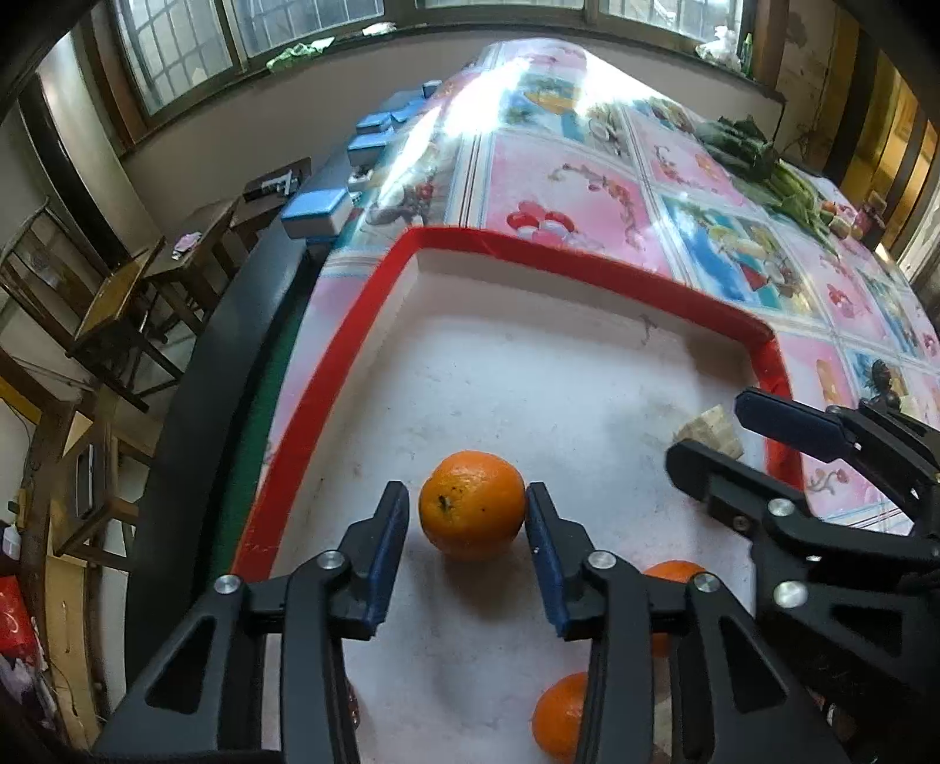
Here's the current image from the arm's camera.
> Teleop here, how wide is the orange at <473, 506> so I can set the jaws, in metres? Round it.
Approx. 0.03 metres.
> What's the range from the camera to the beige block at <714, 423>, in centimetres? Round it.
Approx. 12 centimetres.
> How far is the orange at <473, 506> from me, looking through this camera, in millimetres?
Approx. 100 millimetres.
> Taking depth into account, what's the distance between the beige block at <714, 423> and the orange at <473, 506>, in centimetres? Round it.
Approx. 10 centimetres.
